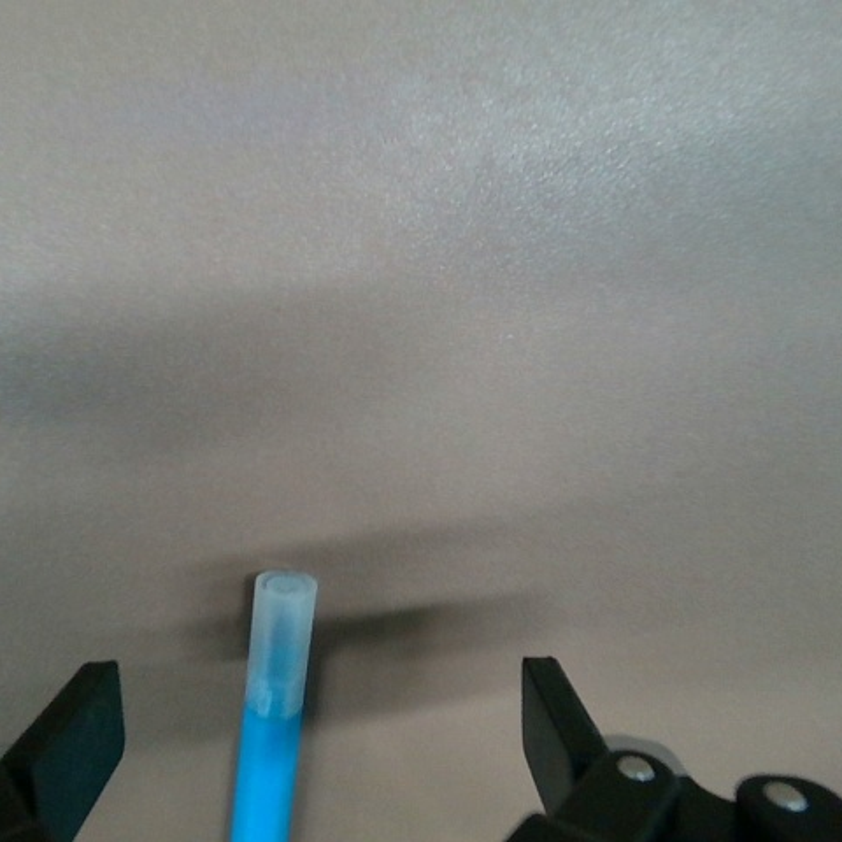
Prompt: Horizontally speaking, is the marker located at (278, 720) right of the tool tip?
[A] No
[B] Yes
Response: [A]

